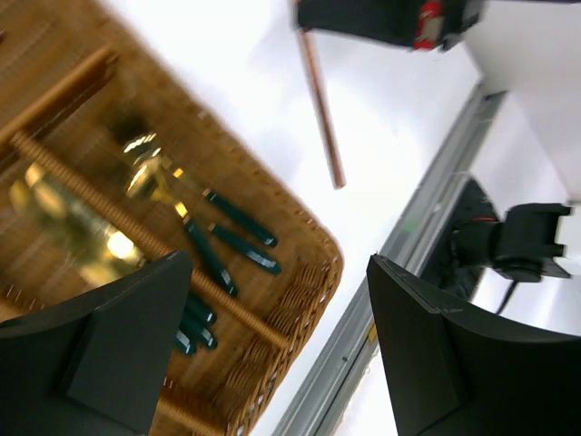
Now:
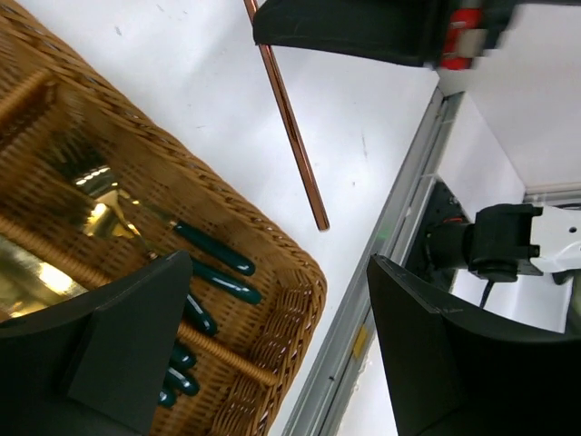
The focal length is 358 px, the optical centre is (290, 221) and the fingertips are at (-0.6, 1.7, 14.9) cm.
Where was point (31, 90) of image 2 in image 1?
[91, 67]
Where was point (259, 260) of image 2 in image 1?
[281, 234]
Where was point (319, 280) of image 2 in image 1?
[336, 258]
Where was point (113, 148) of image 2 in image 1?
[158, 121]
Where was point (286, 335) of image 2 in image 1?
[301, 306]
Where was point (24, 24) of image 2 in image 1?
[91, 9]
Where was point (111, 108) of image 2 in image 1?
[157, 85]
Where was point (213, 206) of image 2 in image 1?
[242, 179]
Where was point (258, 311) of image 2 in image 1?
[278, 281]
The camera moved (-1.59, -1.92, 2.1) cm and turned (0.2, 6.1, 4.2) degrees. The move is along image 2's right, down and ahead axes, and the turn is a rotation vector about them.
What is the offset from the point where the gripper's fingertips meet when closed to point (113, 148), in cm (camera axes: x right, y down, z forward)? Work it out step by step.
In image 1: (158, 121)
Lens distortion: small
Without the rotation = (158, 121) rotated by (-0.2, -6.1, -4.2) degrees = (106, 129)
Disparity in y = 129 - 148 = -19 px
Pixels from centre = 129 - 221 = -92 px
Depth = (focal length * move down - pixels from centre * move ahead) / disparity = (358 * (-1.92) - (-92) * 2.1) / (-19) = (-687.36 - (-193.2)) / (-19) = -494.16 / (-19) = 26.0 cm
Right of the camera = (x - centre x) * depth / focal length = (113 - 290) * 26.0 / 358 = -12.9 cm
Down from the camera = (y - centre y) * depth / focal length = (148 - 221) * 26.0 / 358 = -5.3 cm
Offset = (right, down, depth) - fingertips = (-12.9, -5.3, 26.0) - (-0.6, 1.7, 14.9) = (-12.3, -7.0, 11.1) cm
Would closing now pinch that exact spot? no
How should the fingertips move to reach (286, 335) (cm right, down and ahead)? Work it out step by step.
In image 1: (301, 306)
Lens distortion: small
Without the rotation = (301, 306) rotated by (-0.2, -6.1, -4.2) degrees = (269, 308)
Disparity in y = 308 - 335 = -27 px
Pixels from centre = 308 - 221 = 87 px
Depth = (focal length * move down - pixels from centre * move ahead) / disparity = (358 * (-1.92) - 87 * 2.1) / (-27) = (-687.36 - 182.7) / (-27) = -870.06 / (-27) = 32.2 cm
Right of the camera = (x - centre x) * depth / focal length = (286 - 290) * 32.2 / 358 = -0.4 cm
Down from the camera = (y - centre y) * depth / focal length = (335 - 221) * 32.2 / 358 = 10.3 cm
Offset = (right, down, depth) - fingertips = (-0.4, 10.3, 32.2) - (-0.6, 1.7, 14.9) = (0.2, 8.6, 17.3) cm
Would closing now pinch that exact spot? no
